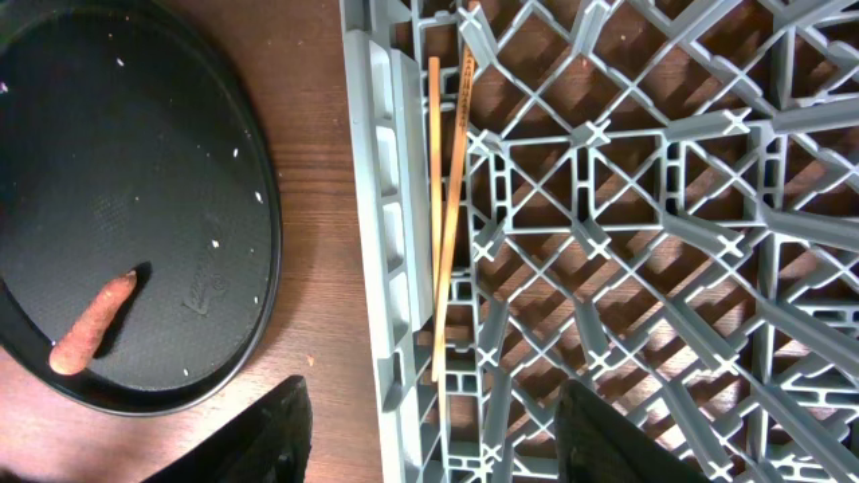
To line the gripper up with the round black tray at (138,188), it needs to move twenty-four centimetres to the left.
